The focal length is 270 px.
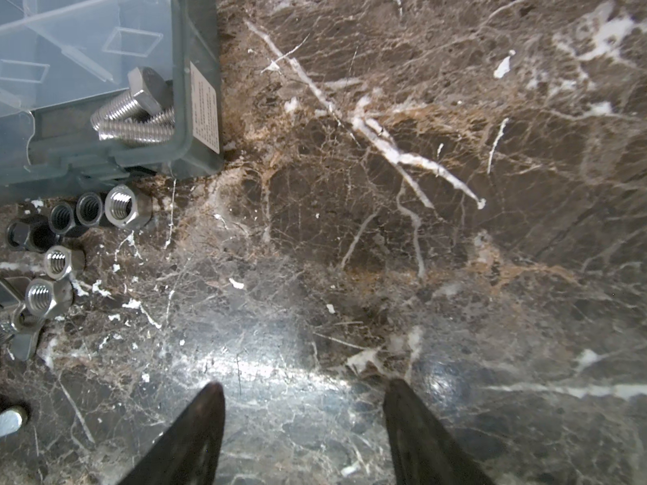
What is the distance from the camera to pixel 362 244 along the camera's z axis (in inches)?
5.99

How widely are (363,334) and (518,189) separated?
0.343 feet

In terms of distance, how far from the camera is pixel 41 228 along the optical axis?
6.41 inches

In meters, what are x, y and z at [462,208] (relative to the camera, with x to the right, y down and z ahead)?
(0.071, -0.016, 0.147)

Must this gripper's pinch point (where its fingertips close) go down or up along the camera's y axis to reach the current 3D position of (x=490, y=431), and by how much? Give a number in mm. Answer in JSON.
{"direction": "down", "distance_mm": 38}

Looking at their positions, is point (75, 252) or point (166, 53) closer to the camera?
point (166, 53)

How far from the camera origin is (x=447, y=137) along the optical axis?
0.488 ft

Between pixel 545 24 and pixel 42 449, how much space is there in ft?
1.261

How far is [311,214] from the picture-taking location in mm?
156

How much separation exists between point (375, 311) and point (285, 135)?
107 millimetres

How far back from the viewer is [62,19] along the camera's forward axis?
0.117 meters

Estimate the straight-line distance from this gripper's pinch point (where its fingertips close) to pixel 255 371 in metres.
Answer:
0.073

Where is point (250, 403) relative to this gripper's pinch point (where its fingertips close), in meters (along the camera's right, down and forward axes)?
(-0.035, 0.038, 0.062)

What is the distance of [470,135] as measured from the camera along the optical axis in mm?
147

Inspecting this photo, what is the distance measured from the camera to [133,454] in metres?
0.165

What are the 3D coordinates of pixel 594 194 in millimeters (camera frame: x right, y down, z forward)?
(129, -22, 140)

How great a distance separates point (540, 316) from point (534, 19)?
0.461 feet

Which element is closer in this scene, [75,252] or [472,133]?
[472,133]

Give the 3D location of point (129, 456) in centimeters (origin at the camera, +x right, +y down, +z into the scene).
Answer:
(-12.3, 12.6, 16.5)

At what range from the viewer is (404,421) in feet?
0.259

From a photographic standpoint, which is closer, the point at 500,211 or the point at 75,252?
the point at 500,211

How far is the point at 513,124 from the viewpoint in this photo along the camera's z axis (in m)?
0.145

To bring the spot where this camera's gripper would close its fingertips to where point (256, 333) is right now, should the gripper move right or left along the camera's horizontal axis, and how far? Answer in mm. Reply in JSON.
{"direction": "left", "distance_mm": 32}

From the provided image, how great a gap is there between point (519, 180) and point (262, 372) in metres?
0.167

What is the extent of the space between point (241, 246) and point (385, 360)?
100 millimetres
